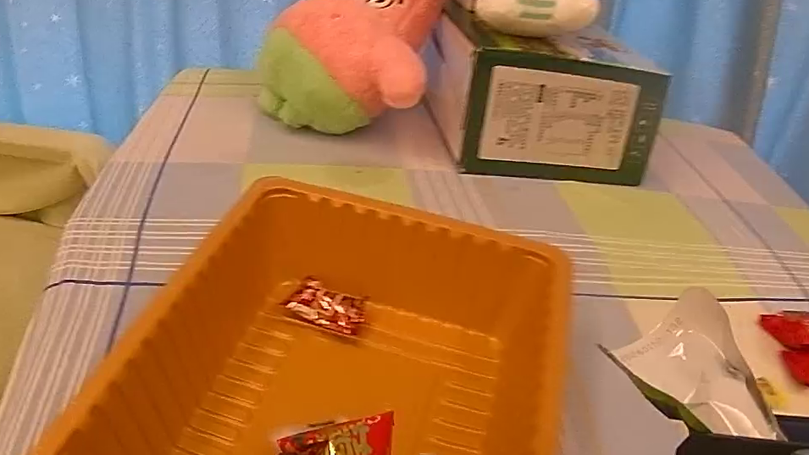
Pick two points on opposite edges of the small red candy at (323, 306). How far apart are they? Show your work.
Physical span ≈ 5.4 cm
Endpoints: (288, 293), (365, 322)
Span in pixels = √((365 − 288)² + (322 − 293)²) = 82 px
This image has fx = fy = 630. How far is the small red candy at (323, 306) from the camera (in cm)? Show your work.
Distance from the camera = focal length × physical span / span in pixels = 630 × 5.4 / 82 = 41.5 cm
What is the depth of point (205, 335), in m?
0.35
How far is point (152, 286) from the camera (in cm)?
42.5
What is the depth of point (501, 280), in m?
0.40
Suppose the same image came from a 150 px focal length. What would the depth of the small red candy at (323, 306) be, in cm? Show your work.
Distance from the camera = focal length × physical span / span in pixels = 150 × 5.4 / 82 = 9.9 cm
